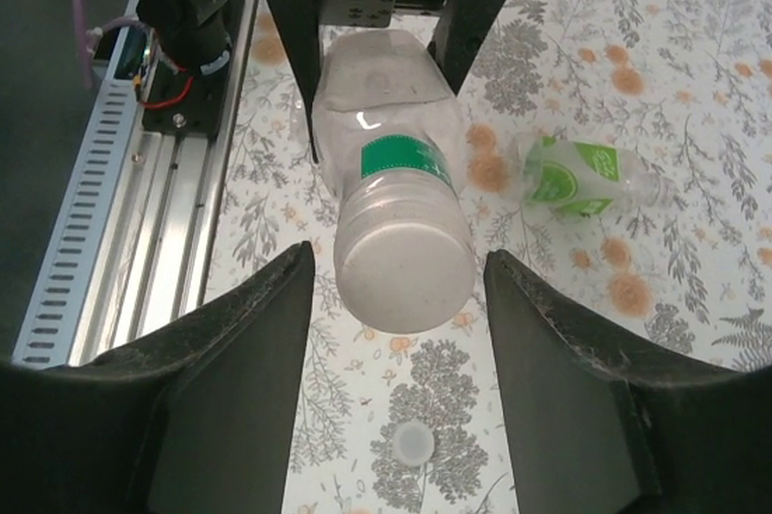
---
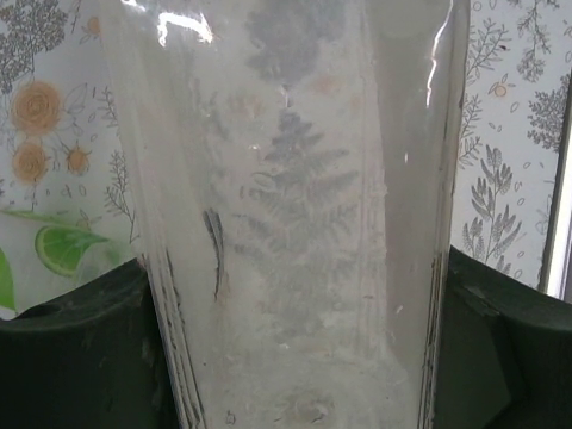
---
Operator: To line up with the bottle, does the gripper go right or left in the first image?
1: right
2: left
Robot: 1
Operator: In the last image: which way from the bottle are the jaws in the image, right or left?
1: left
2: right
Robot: 2
